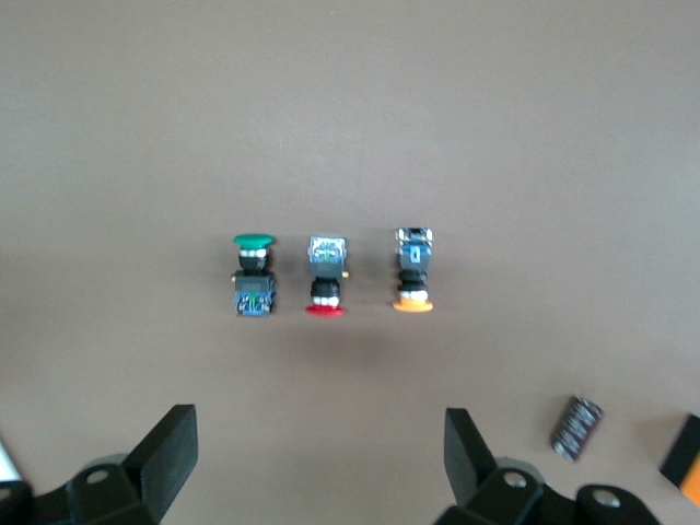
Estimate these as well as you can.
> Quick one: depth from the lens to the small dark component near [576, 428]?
43.8 cm
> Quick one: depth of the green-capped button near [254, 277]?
40.7 cm
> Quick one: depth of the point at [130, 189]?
42.2 cm
